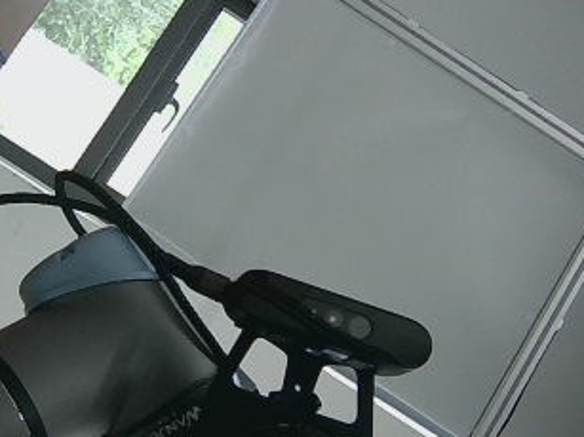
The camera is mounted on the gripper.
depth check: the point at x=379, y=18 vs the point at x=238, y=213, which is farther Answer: The point at x=238, y=213
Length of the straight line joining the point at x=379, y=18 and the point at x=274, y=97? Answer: 1.28 m
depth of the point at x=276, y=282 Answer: 0.40 m
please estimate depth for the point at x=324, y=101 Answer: 2.69 m
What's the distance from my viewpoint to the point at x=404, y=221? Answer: 2.70 m
